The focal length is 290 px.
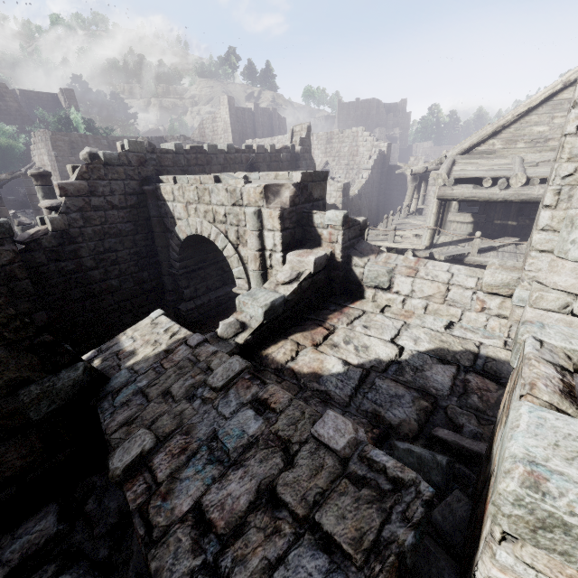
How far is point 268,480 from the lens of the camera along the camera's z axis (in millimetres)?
1784

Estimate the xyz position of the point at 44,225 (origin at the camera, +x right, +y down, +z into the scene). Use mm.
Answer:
(-6614, -1724, 7824)

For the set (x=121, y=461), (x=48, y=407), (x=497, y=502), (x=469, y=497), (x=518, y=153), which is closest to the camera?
(x=497, y=502)

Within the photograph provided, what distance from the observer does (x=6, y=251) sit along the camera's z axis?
6676 mm

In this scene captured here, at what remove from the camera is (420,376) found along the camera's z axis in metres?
4.56

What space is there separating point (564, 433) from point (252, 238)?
643 cm

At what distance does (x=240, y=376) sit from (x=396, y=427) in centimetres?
228

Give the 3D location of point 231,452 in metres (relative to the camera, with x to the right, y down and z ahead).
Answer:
(-0.41, 1.16, 2.05)

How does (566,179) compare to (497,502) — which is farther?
(566,179)

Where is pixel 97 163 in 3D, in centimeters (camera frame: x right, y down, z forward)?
(-543, -354, 817)

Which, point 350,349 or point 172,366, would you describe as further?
point 350,349

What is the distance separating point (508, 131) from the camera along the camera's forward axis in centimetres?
1073

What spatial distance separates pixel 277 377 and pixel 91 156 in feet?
27.2

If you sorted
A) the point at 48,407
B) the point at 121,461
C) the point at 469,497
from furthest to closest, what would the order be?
the point at 48,407, the point at 469,497, the point at 121,461

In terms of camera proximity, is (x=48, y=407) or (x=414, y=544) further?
(x=48, y=407)

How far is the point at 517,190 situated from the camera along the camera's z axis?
924 cm

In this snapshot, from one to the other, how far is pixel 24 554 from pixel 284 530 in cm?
287

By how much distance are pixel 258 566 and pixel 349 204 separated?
23724 mm

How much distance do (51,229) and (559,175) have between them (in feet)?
35.0

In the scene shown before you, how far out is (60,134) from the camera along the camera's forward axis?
22656 mm

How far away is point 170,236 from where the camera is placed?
9.55 metres

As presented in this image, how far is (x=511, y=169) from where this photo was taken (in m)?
9.78

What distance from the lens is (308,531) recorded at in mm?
1486
